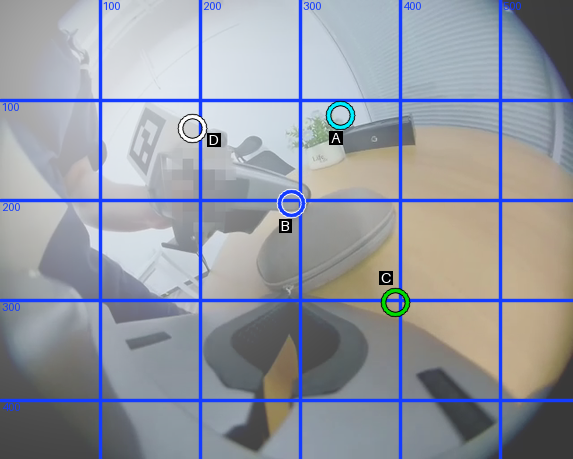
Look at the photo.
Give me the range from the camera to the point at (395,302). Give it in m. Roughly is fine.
About 0.08 m.
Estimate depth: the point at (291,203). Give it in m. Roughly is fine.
About 0.12 m.
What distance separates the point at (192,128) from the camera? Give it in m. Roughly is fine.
About 0.10 m.
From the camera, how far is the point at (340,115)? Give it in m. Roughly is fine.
About 0.88 m.
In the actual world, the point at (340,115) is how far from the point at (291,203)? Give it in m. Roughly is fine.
About 1.27 m.
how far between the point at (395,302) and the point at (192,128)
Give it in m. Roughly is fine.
About 0.24 m.
